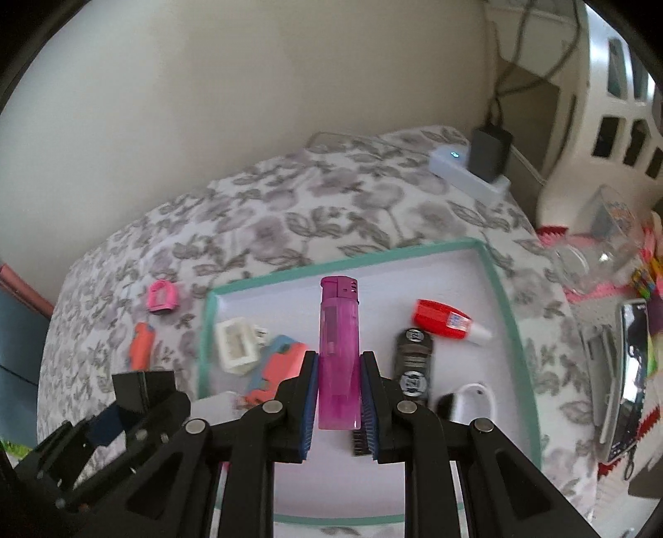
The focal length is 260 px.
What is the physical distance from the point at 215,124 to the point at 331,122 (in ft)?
0.752

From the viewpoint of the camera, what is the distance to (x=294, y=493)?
6.86 inches

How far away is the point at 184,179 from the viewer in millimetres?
461

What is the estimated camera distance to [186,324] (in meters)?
0.291

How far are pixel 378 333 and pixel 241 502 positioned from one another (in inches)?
7.94

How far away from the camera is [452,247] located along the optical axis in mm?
233

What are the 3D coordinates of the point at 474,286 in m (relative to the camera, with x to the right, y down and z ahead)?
(0.140, -0.005, 0.232)

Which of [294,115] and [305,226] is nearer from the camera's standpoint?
[305,226]

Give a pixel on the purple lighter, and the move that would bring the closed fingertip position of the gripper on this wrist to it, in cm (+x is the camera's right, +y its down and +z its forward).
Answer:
(338,352), offset (0.0, -0.7, -0.7)

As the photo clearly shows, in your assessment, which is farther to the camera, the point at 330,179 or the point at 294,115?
the point at 294,115

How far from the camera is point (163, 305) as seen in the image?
0.295 metres

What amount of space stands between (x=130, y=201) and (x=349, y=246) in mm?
602

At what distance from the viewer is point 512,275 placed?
0.751 ft

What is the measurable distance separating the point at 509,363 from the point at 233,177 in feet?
1.711

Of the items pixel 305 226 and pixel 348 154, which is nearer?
pixel 305 226

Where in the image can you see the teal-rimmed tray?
(499, 291)

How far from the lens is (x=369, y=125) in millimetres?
416

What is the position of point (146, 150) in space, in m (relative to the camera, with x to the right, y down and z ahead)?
(-0.417, -0.310, 0.380)

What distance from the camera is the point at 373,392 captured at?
0.090 meters
